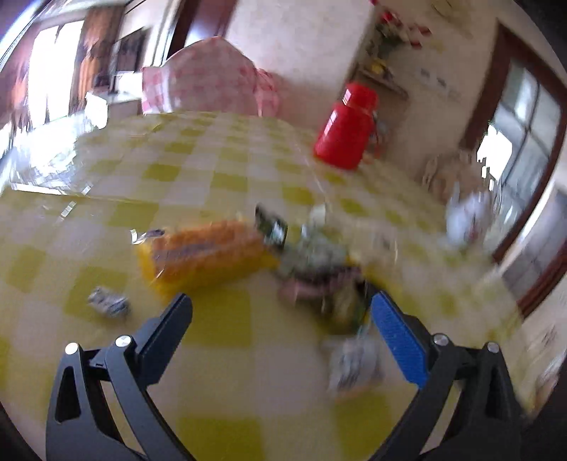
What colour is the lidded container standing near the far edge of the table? Red
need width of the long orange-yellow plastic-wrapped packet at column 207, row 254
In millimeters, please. 51
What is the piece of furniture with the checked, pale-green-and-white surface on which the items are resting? A table
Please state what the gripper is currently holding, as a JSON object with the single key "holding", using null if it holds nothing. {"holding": null}
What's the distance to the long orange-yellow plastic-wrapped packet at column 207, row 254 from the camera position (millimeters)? 157
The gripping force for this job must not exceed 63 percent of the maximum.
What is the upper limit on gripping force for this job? 63 percent of the maximum
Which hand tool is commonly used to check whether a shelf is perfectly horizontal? A spirit level
